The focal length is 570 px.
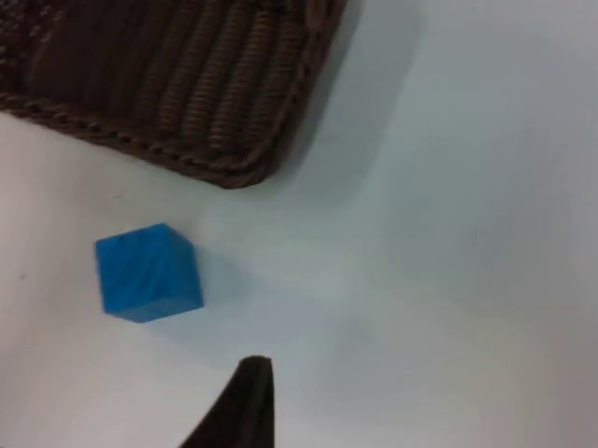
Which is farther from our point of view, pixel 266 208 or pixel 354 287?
pixel 266 208

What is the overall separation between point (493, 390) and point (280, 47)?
0.280m

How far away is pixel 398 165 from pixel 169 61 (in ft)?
0.637

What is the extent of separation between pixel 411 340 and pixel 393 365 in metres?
0.020

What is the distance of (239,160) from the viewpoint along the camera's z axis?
36.5 centimetres

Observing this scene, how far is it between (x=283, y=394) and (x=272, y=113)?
0.642 feet

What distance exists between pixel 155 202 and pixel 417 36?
0.750 feet

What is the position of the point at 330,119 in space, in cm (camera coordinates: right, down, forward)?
(2.4, -8.9, 41.7)

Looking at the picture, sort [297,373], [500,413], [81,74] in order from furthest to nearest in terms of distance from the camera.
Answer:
[81,74]
[297,373]
[500,413]

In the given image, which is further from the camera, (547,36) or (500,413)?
(547,36)

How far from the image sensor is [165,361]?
0.387 m

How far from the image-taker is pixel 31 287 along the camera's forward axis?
1.382 feet

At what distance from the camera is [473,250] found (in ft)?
1.216

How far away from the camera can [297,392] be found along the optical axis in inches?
14.37

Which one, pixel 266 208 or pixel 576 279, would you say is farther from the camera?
pixel 266 208

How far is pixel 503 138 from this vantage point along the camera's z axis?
38.9cm

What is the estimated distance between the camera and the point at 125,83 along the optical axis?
0.440m

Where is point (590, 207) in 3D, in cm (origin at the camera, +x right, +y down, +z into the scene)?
(18.6, -2.1, 36.6)

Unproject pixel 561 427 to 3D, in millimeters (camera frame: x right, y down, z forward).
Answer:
(152, 108, 333)

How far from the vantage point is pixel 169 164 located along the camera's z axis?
36.0 cm

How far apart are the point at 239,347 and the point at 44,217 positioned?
0.186 meters

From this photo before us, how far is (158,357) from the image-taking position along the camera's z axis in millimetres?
389

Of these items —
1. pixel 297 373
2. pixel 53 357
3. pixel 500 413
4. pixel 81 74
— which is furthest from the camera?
pixel 81 74
